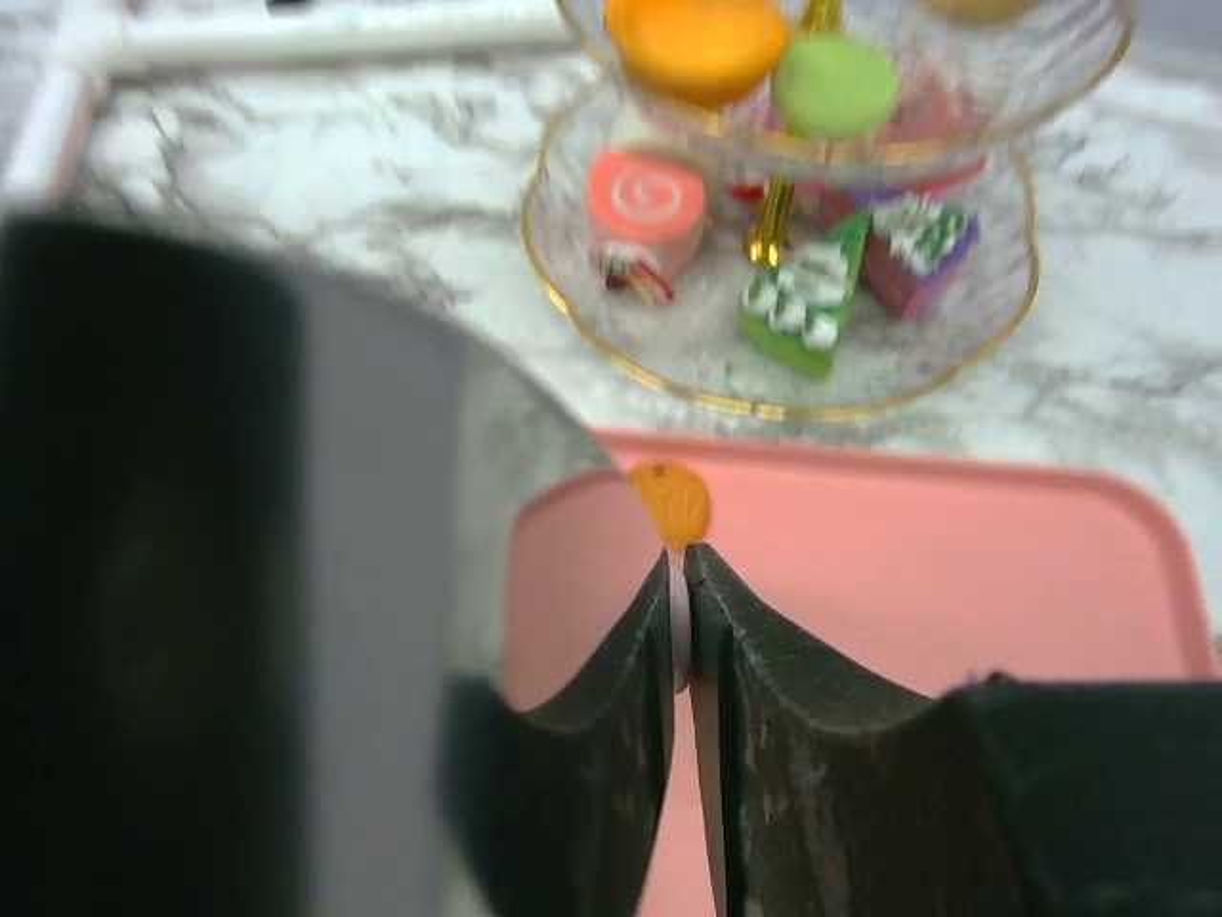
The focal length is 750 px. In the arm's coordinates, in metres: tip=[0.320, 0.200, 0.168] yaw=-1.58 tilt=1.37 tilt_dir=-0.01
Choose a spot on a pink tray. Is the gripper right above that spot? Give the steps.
Pink tray: at (944, 572)
Going straight down, the gripper lands at: (613, 710)
Gap right in the picture ≈ 0.136 m
Gap up in the picture ≈ 0.050 m
Picture right, in the arm's axes = (cos(yaw), sin(yaw)) = (cos(-1.58), sin(-1.58)) = (-0.009, -1.000)
Picture up, in the arm's axes = (-sin(yaw), cos(yaw)) = (1.000, -0.009)
Move = gap right × picture right + gap up × picture up = 0.136 × (-0.009, -1.000) + 0.050 × (1.000, -0.009) = (0.049, -0.136) m
New position = tip + move = (0.320, 0.200) + (0.049, -0.136) = (0.369, 0.064) m
Distance to move = √(0.049² + (-0.136)²) = 0.145 m
Lined up (within 0.02 m)? 0.145 ≥ 0.02, so no
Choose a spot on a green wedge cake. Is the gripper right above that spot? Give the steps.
Green wedge cake: at (795, 306)
Going straight down, the gripper lands at: (613, 710)
Gap right in the picture ≈ 0.080 m
Gap up in the picture ≈ 0.154 m
Picture right, in the arm's axes = (cos(yaw), sin(yaw)) = (cos(-1.58), sin(-1.58)) = (-0.009, -1.000)
Picture up, in the arm's axes = (-sin(yaw), cos(yaw)) = (1.000, -0.009)
Move = gap right × picture right + gap up × picture up = 0.080 × (-0.009, -1.000) + 0.154 × (1.000, -0.009) = (0.153, -0.081) m
New position = tip + move = (0.320, 0.200) + (0.153, -0.081) = (0.473, 0.119) m
Distance to move = √(0.153² + (-0.081)²) = 0.173 m
Lined up (within 0.02 m)? 0.173 ≥ 0.02, so no
